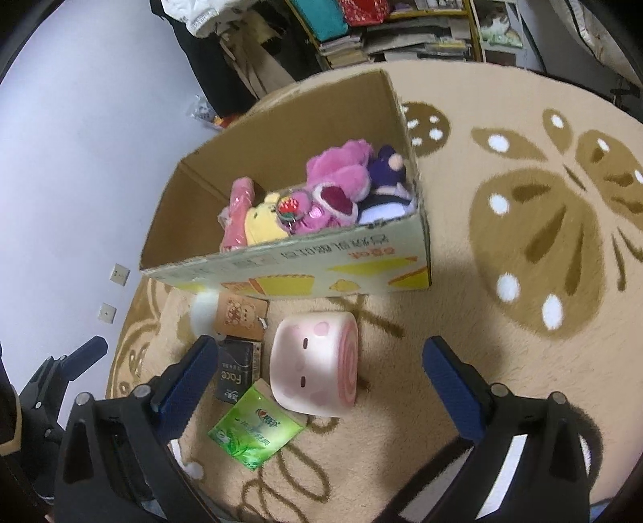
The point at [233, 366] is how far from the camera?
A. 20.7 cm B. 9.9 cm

A

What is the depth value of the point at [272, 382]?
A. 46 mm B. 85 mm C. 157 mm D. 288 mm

C

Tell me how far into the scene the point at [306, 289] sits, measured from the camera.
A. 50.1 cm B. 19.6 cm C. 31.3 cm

B

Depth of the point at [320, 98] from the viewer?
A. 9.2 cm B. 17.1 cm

B

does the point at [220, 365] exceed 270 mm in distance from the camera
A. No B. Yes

A

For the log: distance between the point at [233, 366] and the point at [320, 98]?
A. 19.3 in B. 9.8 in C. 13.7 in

B

